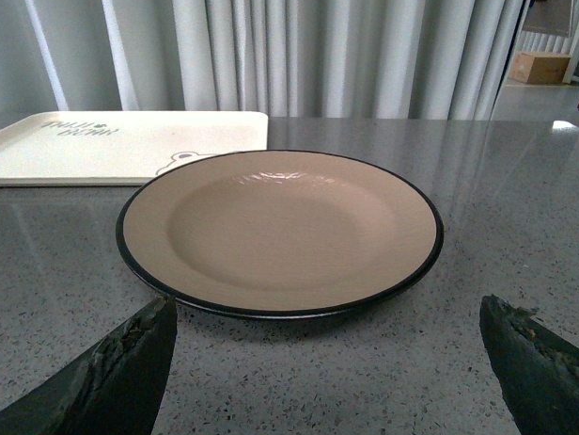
estimated depth of the spot at x=572, y=314 (cm)	24.9
the spot at x=575, y=343 distance from lens (cm)	22.8
the spot at x=326, y=65 distance from viewpoint (cm)	64.6
further back: the spot at x=255, y=68 or the spot at x=368, y=353	spot at x=255, y=68
the spot at x=428, y=95 z distance from camera (cm)	67.3
Euclidean the spot at x=572, y=314–the spot at x=575, y=343 (cm)	2.8
